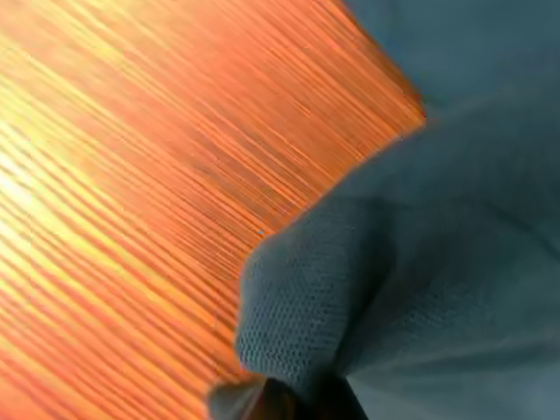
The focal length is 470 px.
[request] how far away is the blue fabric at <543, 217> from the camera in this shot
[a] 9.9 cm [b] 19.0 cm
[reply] b
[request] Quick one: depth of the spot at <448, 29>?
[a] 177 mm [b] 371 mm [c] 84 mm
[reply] a
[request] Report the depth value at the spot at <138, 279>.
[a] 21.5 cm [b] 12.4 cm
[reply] a
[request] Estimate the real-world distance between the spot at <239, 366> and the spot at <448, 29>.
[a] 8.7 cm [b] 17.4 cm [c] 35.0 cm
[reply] b
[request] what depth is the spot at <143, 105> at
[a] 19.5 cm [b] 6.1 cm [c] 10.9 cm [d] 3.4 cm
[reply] a
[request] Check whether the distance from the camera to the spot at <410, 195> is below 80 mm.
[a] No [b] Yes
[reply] a
